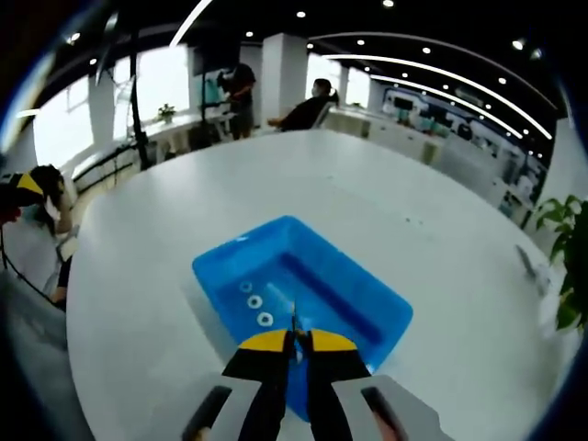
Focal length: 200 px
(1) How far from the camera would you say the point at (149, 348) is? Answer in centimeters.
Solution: about 13.1 centimeters
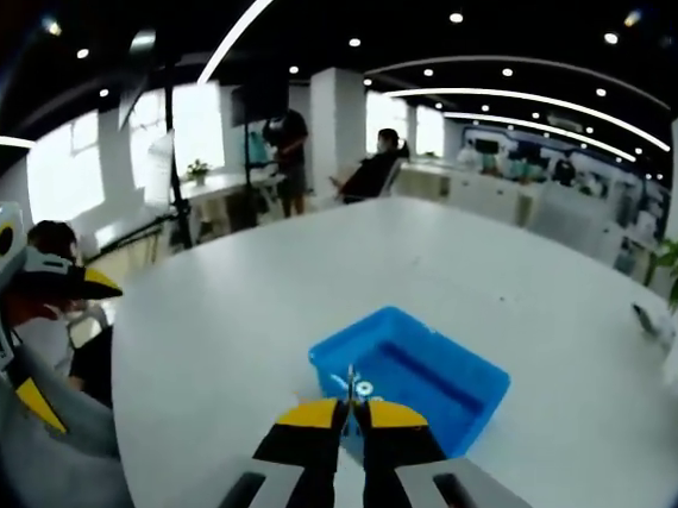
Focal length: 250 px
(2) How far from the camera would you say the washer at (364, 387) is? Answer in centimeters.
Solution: about 24.6 centimeters
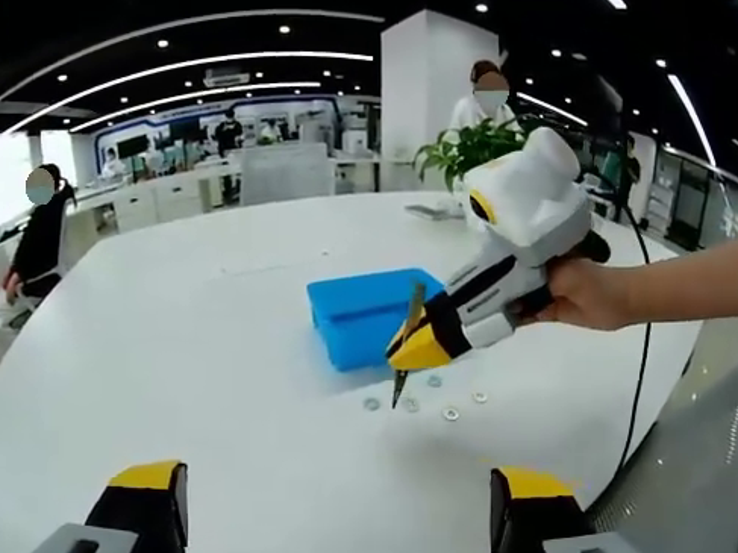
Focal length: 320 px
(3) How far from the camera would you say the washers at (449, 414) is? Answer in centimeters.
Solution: about 28.4 centimeters
